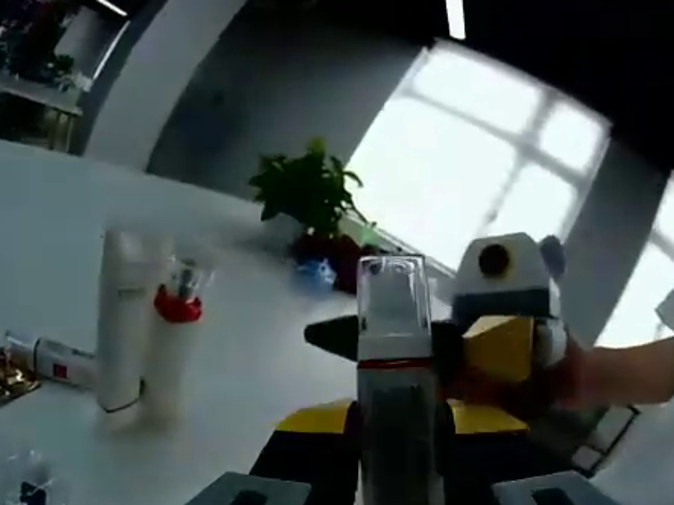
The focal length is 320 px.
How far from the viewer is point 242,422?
1.000ft

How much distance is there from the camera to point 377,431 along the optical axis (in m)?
0.096

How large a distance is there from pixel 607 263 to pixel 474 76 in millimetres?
1727

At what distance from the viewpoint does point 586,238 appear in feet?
5.591

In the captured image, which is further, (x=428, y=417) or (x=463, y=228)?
(x=463, y=228)

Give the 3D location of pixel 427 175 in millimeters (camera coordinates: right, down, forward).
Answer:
(636, -562, 2198)

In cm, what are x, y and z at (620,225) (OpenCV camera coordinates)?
(195.1, -22.2, 159.3)

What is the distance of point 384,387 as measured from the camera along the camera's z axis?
0.098 metres

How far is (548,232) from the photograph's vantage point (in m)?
1.869

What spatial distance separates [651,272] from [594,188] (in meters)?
0.793

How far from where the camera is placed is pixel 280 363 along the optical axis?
45.8 cm

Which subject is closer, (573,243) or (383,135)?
(573,243)

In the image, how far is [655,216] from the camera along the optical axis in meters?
1.462

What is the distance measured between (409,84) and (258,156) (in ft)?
4.559

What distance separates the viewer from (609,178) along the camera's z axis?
5.325ft

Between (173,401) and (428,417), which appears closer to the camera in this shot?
(428,417)

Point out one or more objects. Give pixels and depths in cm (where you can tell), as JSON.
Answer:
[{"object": "small flat tube", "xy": [47, 355]}, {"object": "pump bottle", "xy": [176, 332], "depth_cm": 22.4}, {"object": "small clear packet", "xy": [35, 492]}, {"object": "tall white tube", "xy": [122, 317], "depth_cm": 17.9}, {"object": "white table", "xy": [40, 226]}, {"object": "potted plant", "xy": [310, 196], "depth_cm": 94.2}]

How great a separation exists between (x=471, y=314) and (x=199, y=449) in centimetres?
27.0
